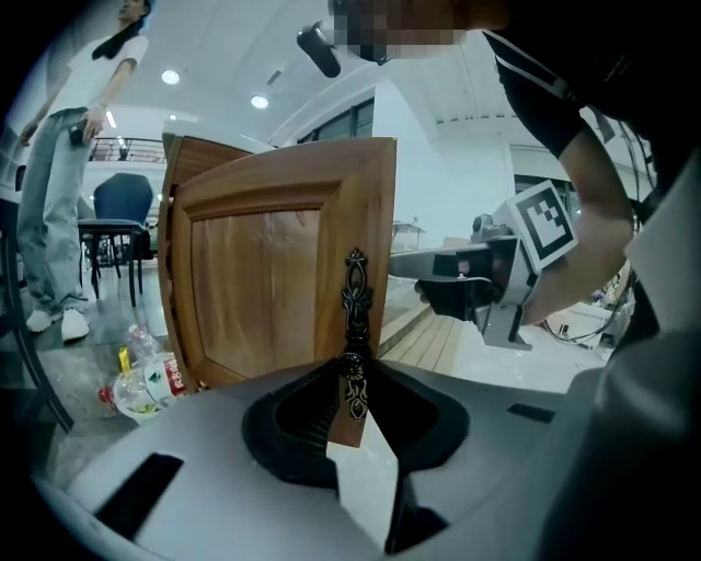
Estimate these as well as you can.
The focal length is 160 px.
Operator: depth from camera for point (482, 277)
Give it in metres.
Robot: 0.134 m
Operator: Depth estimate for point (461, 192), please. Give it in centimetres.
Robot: 195.8 cm
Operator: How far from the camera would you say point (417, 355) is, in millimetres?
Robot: 818 mm
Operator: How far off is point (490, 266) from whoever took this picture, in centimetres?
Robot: 12.7 cm
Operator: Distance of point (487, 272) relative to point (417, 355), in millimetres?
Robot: 844 mm
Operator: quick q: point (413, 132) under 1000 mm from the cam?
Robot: no
